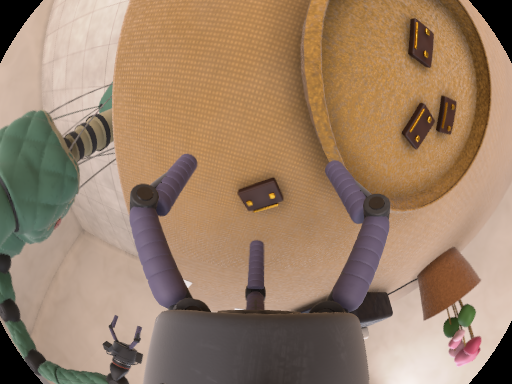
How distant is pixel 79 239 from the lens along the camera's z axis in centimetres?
170.7

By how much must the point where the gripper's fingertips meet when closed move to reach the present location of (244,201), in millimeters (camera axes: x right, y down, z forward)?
(-18, 9, 99)

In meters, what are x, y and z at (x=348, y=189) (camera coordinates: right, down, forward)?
(0.049, -0.001, 0.083)

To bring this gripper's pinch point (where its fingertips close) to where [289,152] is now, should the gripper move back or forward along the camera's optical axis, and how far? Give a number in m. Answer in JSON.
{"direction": "forward", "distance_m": 0.066}

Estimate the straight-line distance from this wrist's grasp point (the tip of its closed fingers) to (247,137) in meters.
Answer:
0.09

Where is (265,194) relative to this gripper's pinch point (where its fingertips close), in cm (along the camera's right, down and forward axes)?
(0.9, -0.1, 9.1)

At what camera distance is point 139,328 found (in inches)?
12.48

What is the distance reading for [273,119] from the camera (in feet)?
0.57

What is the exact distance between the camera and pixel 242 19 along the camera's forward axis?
0.11 m

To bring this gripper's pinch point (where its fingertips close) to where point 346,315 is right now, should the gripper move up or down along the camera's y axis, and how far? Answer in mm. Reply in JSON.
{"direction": "down", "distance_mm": 31}

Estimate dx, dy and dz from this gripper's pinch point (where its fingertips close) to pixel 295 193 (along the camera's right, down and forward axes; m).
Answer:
(0.051, -0.002, 0.101)

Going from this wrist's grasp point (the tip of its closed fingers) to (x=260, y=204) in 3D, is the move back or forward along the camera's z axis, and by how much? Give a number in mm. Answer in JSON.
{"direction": "forward", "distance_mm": 101}

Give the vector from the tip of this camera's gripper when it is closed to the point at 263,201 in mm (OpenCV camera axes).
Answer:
(7, 9, 98)

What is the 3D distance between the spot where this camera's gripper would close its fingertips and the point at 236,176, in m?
0.10

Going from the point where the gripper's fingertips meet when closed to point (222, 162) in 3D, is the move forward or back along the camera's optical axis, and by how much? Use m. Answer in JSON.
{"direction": "forward", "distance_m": 0.078}

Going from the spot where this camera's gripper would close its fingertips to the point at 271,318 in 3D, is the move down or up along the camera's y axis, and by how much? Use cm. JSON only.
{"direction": "down", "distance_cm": 2.4}

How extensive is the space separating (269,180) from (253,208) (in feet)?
0.16

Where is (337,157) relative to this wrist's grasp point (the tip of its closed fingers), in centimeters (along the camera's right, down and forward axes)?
(7.4, -3.6, 1.9)

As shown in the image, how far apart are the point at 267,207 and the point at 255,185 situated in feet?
0.11

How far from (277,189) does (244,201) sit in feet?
0.15
